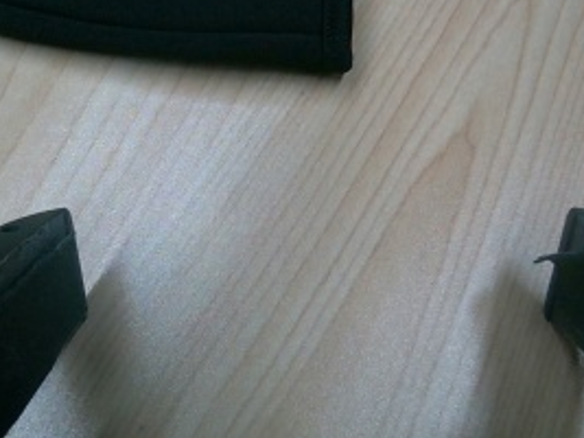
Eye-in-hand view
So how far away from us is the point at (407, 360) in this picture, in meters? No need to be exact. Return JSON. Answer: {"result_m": 0.09}
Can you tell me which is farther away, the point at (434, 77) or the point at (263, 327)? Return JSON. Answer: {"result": "point at (434, 77)"}
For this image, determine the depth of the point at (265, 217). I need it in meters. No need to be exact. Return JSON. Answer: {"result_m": 0.11}
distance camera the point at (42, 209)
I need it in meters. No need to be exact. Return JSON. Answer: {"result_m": 0.11}
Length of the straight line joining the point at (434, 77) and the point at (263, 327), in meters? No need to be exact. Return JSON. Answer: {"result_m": 0.08}
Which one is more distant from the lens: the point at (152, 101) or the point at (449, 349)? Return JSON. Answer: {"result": "point at (152, 101)"}
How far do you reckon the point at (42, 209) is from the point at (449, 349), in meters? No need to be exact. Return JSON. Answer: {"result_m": 0.09}
